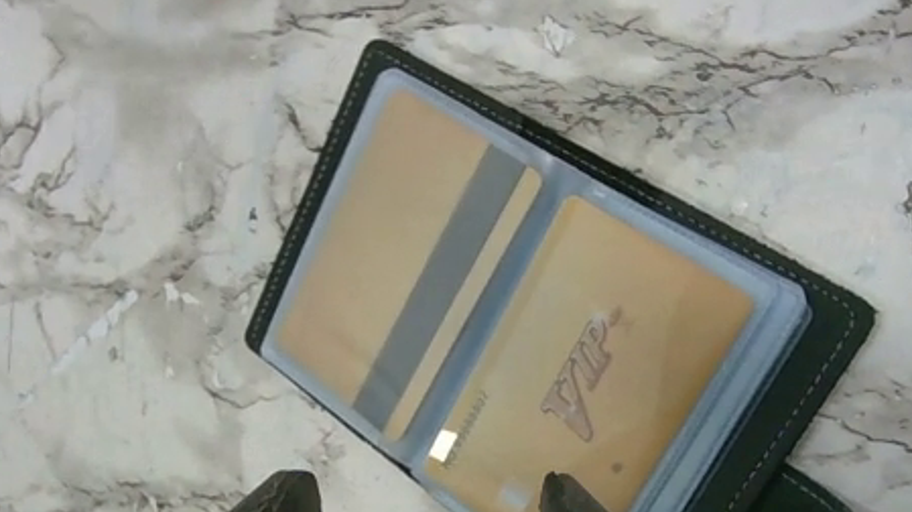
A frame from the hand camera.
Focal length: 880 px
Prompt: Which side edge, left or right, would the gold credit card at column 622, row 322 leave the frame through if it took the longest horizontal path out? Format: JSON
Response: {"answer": "left"}

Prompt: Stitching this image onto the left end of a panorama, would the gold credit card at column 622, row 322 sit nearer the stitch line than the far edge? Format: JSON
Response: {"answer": "yes"}

